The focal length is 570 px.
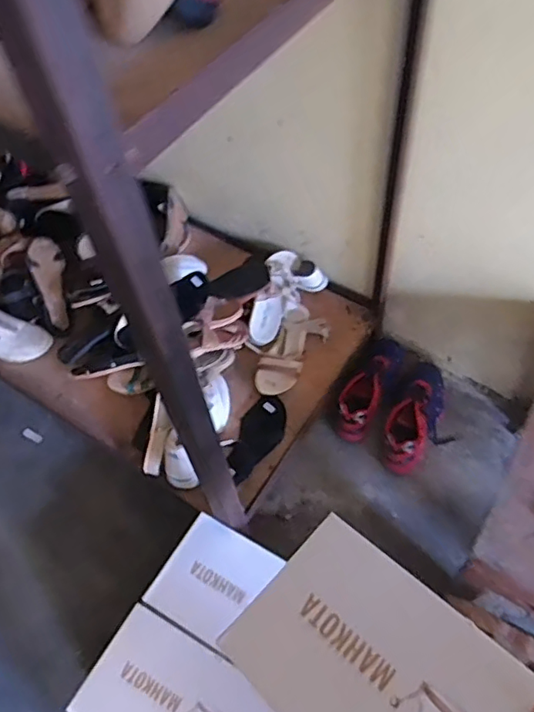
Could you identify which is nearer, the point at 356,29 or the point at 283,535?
the point at 356,29

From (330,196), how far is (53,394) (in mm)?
725

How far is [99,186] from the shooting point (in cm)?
37.2

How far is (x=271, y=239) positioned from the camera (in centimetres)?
137.9

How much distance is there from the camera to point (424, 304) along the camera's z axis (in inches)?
48.01

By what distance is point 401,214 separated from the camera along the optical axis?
3.506ft

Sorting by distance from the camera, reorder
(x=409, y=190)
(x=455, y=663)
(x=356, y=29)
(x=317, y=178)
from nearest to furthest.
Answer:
(x=455, y=663) < (x=356, y=29) < (x=409, y=190) < (x=317, y=178)

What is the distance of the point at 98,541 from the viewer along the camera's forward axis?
1.212 m

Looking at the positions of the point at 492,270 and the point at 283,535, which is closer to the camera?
the point at 492,270

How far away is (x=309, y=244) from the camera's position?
1310 mm

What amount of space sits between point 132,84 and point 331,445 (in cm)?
96.9

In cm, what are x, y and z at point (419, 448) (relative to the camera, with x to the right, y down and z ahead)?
(32.7, 19.5, 120.8)

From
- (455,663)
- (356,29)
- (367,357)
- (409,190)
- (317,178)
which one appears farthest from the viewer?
(367,357)

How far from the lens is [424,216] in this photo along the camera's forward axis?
1.034 meters

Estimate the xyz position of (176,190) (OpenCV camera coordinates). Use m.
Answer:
(-0.229, -0.422, 1.461)

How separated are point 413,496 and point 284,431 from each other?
31.4 centimetres

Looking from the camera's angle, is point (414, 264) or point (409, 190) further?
point (414, 264)

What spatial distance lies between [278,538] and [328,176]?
28.51 inches

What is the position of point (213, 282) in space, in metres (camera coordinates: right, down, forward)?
(-0.126, -0.180, 1.390)

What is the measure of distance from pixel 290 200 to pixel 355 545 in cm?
85.0

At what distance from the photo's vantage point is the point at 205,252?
1.468 metres

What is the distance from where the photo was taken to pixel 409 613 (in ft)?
1.700

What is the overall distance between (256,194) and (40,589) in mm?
919
